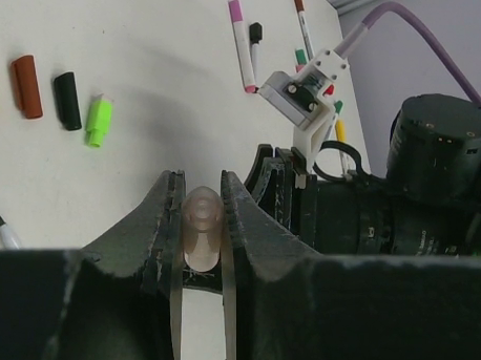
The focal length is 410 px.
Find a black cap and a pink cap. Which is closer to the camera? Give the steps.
Black cap: pixel (64, 83), depth ≈ 28.9 cm
Pink cap: pixel (235, 7), depth ≈ 52.1 cm
Compare the depths: 28.9 < 52.1
Answer: black cap
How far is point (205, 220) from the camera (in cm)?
11.5
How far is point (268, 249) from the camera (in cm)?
7.8
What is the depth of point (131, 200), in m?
0.321
